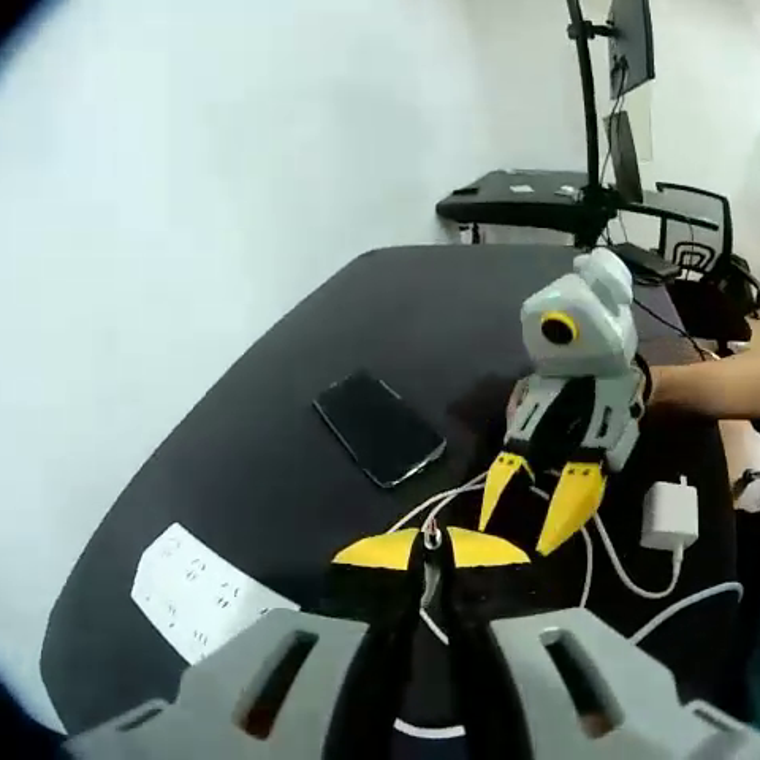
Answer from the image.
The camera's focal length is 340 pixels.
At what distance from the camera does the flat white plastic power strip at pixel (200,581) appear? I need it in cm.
19.1 centimeters
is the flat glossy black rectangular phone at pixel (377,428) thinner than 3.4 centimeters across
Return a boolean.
false
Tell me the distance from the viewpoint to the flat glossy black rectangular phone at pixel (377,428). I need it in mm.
340 millimeters
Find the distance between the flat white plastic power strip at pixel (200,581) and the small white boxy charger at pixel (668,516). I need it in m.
0.363 meters
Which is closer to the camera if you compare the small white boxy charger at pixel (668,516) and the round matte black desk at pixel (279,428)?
the small white boxy charger
